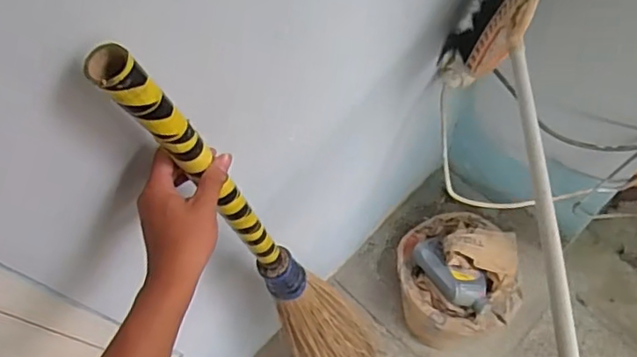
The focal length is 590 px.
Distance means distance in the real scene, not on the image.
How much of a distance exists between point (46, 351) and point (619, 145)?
95.5 centimetres

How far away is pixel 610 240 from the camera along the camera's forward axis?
5.374ft

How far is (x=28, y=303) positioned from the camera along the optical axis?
2.155 ft

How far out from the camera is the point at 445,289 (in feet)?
4.588

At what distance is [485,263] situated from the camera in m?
1.418

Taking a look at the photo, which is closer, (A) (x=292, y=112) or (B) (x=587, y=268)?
(A) (x=292, y=112)

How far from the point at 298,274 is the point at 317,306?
13.7 cm

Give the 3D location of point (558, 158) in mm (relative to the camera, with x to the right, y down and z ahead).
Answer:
(527, -44, 1284)

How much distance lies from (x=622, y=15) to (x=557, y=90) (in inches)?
6.72

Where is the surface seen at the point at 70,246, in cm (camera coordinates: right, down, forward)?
(-26.5, 7.3, 62.8)

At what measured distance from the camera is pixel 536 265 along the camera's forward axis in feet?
5.169

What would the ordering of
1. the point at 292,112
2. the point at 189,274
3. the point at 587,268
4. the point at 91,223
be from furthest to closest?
the point at 587,268 > the point at 292,112 > the point at 91,223 > the point at 189,274

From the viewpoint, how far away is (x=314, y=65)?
2.714 ft

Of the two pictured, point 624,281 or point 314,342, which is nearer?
point 314,342

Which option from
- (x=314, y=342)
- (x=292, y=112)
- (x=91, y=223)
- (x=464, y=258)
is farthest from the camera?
(x=464, y=258)

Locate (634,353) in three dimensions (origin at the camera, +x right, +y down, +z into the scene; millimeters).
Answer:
(797, 443, 1470)

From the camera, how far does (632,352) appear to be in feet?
4.831

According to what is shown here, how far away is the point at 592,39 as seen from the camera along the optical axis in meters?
0.944

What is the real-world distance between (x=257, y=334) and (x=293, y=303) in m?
0.428

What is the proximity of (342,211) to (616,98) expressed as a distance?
560 millimetres

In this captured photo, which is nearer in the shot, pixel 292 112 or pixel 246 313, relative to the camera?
pixel 292 112

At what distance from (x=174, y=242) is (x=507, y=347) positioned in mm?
1222

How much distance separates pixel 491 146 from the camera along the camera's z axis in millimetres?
1519
